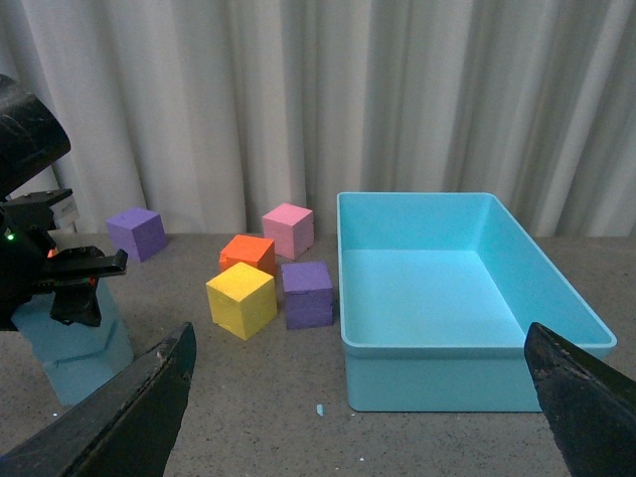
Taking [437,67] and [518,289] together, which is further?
[437,67]

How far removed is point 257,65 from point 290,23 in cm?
7.8

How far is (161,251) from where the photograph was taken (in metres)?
0.666

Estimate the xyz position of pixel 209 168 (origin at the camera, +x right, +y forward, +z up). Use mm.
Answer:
(-177, 658, 115)

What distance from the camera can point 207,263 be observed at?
0.632m

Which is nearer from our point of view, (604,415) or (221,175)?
(604,415)

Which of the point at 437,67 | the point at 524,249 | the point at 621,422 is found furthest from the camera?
the point at 437,67

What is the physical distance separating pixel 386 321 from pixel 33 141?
407mm

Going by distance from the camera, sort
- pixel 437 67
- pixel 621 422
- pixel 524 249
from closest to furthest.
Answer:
pixel 621 422, pixel 524 249, pixel 437 67

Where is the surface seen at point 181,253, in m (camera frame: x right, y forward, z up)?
(-0.224, 0.659, -0.024)

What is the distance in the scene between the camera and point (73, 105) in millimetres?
594

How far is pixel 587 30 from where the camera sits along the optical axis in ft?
1.915

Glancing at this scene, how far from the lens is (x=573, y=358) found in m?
0.083

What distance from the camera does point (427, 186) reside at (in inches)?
27.65

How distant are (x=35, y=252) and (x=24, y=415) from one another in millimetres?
210

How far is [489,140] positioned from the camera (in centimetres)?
68.0

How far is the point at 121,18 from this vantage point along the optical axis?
1.887ft

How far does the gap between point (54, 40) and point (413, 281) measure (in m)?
0.603

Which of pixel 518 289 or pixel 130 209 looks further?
pixel 130 209

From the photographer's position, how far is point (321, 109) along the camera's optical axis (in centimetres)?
66.1

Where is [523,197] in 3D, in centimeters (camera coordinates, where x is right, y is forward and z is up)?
(37.1, 71.8, 7.3)

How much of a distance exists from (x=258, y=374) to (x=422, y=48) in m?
0.528

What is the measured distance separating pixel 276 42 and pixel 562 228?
0.597 m
